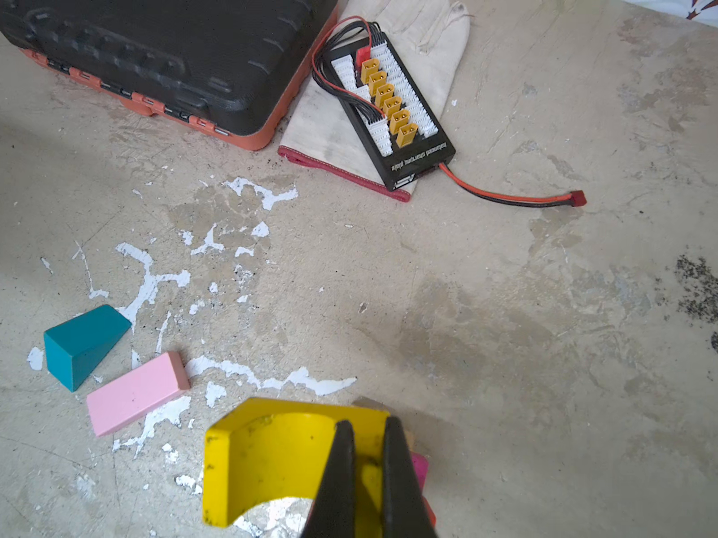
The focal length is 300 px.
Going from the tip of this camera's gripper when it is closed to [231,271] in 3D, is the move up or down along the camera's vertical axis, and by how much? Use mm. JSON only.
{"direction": "up", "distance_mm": 48}

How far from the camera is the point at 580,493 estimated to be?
218 mm

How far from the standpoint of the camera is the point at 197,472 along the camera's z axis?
0.711 feet

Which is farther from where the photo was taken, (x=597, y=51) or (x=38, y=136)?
(x=597, y=51)

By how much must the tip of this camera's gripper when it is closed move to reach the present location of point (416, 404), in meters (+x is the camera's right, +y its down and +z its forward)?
(0.044, 0.047, 0.138)

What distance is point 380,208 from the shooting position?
0.278 meters

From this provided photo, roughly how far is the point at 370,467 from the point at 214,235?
240 mm

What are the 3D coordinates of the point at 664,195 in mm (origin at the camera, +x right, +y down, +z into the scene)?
(296, -67, 291)

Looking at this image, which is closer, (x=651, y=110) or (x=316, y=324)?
(x=316, y=324)

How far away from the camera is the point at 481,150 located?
299 millimetres

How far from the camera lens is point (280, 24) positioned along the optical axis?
26.3cm

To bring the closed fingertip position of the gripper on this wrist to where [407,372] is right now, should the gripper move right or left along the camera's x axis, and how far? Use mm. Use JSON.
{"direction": "right", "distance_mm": 39}

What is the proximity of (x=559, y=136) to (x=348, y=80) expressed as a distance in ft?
0.721

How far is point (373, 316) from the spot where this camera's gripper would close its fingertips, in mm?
157

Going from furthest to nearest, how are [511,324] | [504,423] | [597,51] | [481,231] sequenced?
[597,51] → [481,231] → [511,324] → [504,423]

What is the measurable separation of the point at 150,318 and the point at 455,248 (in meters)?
0.260

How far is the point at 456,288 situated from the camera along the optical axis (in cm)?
25.9

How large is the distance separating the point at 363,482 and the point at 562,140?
0.351 metres

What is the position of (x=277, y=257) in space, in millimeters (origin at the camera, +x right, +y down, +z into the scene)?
(-70, -9, 263)

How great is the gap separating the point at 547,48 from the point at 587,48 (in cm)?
4.7

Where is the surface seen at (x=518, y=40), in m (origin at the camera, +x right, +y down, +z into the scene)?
(0.184, -0.246, 0.345)

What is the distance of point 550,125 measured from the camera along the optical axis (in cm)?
31.1

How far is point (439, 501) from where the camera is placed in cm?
21.4

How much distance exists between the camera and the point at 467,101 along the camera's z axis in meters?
0.317

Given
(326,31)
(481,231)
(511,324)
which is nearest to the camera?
(511,324)

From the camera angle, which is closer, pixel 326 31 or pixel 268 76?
pixel 268 76

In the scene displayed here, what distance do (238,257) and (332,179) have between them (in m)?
0.108
